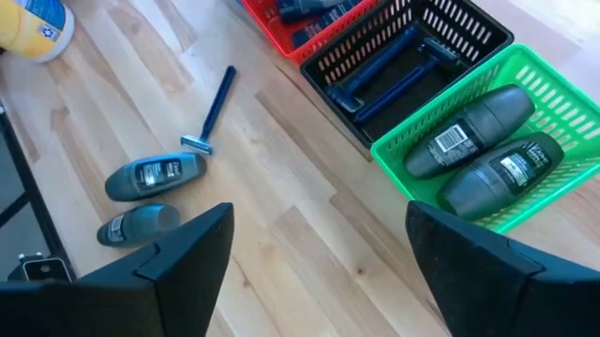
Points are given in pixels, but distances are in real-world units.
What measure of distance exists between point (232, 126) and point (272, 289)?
0.627 ft

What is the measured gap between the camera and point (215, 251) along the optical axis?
86mm

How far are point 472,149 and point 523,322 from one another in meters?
0.23

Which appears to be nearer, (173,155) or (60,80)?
(173,155)

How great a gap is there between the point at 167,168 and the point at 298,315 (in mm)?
212

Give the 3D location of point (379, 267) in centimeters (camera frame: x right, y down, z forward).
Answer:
(7.7, 9.6, 29.1)

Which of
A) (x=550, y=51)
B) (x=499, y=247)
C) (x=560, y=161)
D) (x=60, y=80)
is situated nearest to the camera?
(x=499, y=247)

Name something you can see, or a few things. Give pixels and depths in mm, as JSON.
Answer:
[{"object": "green basket", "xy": [441, 196], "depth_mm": 259}]

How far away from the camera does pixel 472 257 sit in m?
0.07

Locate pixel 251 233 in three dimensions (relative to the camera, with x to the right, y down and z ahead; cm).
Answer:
(-5.1, 7.2, 33.2)

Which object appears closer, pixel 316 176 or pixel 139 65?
pixel 316 176

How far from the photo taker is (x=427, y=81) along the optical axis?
314 millimetres

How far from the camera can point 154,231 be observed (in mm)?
320

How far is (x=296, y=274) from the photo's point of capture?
31.0 centimetres

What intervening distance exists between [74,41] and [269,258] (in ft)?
1.54

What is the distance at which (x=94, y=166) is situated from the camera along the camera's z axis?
41.5cm

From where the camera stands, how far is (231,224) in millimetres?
103

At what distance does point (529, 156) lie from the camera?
0.25 meters
